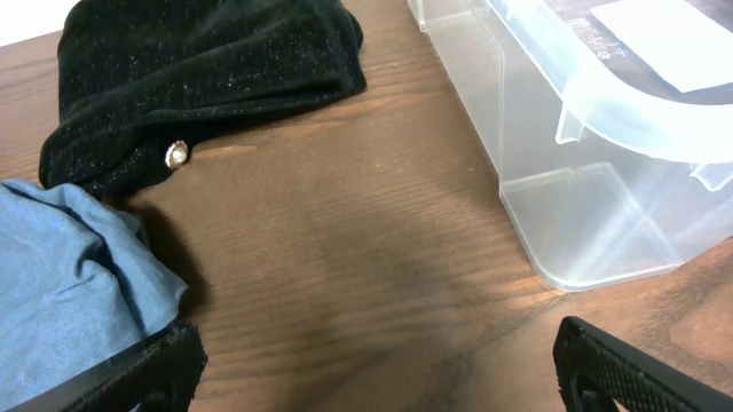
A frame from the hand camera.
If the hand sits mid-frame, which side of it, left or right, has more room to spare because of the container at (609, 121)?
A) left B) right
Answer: A
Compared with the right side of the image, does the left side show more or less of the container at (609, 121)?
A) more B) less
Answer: B
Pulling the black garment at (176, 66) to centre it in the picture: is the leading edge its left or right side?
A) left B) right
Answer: B
